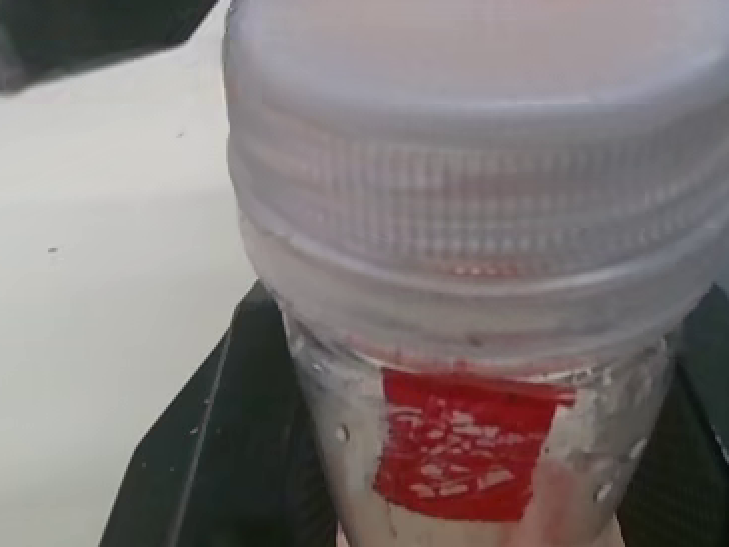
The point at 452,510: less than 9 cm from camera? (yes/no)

yes

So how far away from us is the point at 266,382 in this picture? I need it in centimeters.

6.7 cm

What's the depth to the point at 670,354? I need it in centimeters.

6.2 cm

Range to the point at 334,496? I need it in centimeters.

7.0 cm

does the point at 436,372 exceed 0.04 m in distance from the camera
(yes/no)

yes

